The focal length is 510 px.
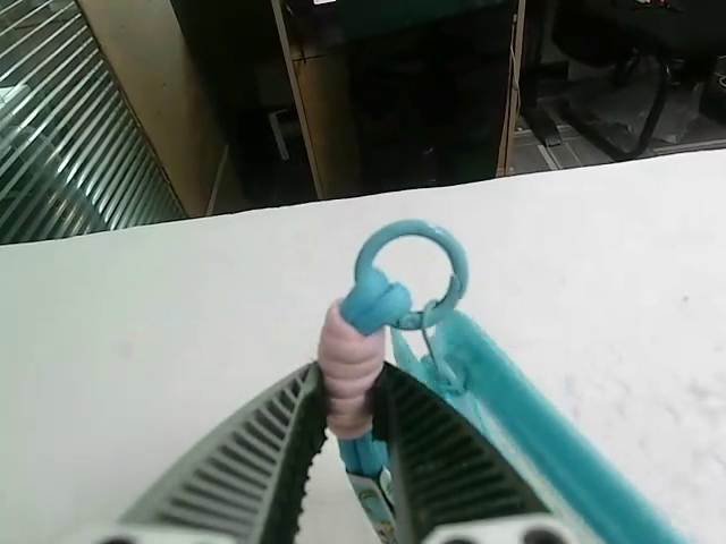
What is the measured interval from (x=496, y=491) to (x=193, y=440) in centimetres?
30.6

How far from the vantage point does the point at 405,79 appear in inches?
47.28

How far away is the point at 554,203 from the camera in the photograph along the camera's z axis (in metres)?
0.482

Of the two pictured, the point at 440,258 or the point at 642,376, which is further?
the point at 440,258

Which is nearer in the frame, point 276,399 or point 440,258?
point 276,399

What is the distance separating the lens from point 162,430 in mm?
356

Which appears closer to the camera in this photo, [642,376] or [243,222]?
[642,376]

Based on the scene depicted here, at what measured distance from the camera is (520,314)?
0.390 metres

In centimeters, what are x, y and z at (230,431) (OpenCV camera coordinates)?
(-2.6, 3.1, 10.1)

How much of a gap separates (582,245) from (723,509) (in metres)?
0.223

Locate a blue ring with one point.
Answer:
(411,266)

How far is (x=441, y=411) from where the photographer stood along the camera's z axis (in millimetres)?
107

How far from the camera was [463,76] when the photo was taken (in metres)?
1.180

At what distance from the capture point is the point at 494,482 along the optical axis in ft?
0.282

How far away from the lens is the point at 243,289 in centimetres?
45.1

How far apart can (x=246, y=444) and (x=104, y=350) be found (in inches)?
14.76

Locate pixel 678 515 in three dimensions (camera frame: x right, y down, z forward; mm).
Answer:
(169, 131, 274)

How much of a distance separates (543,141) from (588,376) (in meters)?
1.783
